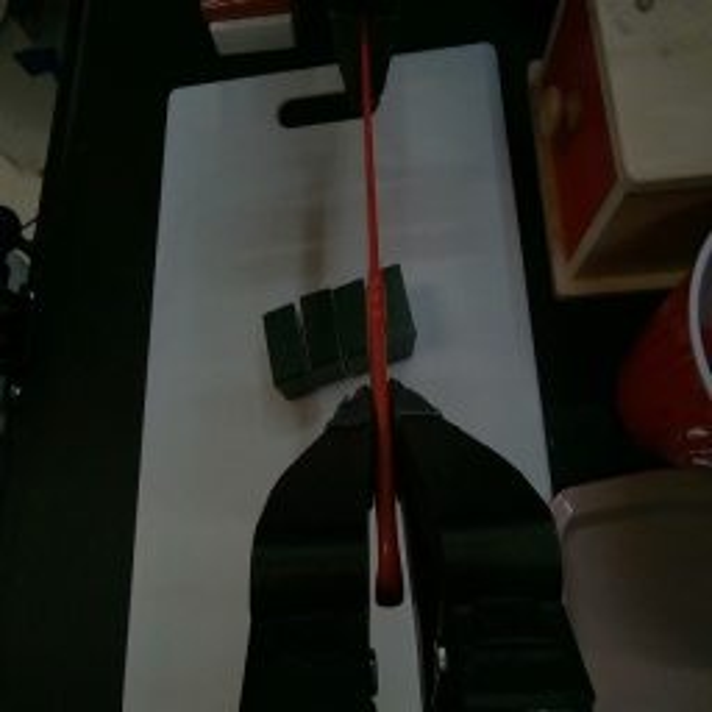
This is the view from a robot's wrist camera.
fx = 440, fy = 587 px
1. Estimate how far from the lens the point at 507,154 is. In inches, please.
About 12 in
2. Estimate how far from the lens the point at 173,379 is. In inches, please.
About 12 in
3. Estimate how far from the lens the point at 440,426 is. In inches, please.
About 4 in
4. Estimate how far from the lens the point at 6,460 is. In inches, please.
About 12 in
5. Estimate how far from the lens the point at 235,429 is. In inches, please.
About 11 in
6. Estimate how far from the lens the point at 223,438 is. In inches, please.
About 11 in
